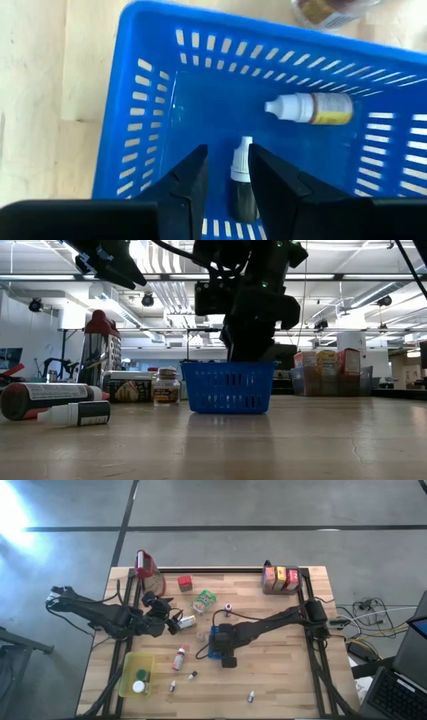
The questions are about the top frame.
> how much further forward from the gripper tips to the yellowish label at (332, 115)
2.0 cm
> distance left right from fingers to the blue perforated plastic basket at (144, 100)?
left: 4.3 cm
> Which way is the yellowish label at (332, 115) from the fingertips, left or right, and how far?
right: 5.8 cm
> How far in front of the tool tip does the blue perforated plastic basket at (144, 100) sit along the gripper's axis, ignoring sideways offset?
0.5 cm
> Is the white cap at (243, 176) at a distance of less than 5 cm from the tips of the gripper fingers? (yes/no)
yes
